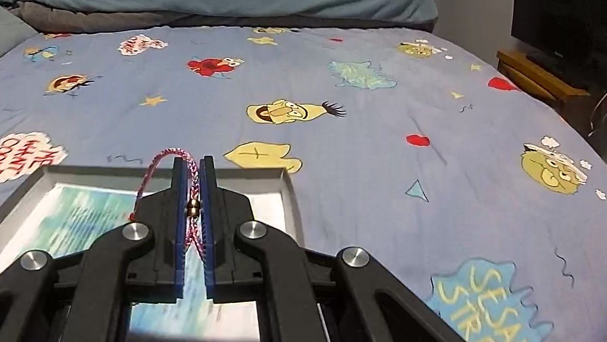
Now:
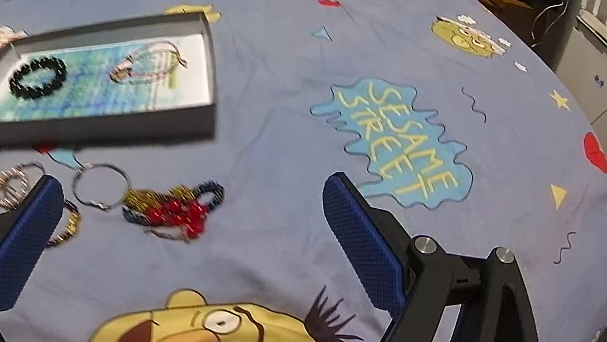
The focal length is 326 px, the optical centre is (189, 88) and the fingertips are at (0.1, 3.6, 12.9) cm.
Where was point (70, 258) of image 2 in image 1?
out of view
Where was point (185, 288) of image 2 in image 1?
out of view
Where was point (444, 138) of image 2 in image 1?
[535, 320]
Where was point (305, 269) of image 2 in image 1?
out of view
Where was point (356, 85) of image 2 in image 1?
[457, 272]
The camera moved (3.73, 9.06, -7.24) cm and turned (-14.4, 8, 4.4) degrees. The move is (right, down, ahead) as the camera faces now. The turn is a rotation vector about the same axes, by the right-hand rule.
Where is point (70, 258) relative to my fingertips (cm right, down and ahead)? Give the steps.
In image 1: out of view, so can't triangulate
Depth: about 19.2 cm
Right of the camera: about -8.2 cm
Down from the camera: about 11.7 cm
Offset = (right, down, depth) - fingertips = (-8.2, 11.7, 19.2) - (0.1, 3.6, 12.9) = (-8.3, 8.1, 6.3) cm
Between the fingers? no
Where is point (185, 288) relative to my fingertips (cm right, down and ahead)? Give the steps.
In image 1: out of view, so can't triangulate
Depth: about 17.4 cm
Right of the camera: about -0.3 cm
Down from the camera: about 12.3 cm
Offset = (right, down, depth) - fingertips = (-0.3, 12.3, 17.4) - (0.1, 3.6, 12.9) = (-0.4, 8.7, 4.5) cm
Between the fingers? no
